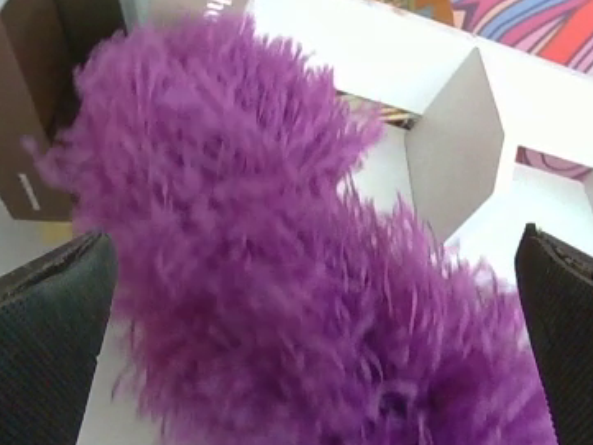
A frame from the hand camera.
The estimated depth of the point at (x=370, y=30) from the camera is 47.8 cm.
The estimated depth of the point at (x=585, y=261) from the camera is 11.8 cm.
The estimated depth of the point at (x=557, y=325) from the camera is 12.4 cm.
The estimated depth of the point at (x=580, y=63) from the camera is 79.9 cm.
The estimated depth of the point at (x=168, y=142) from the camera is 22.2 cm.
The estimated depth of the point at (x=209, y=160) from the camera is 22.0 cm.
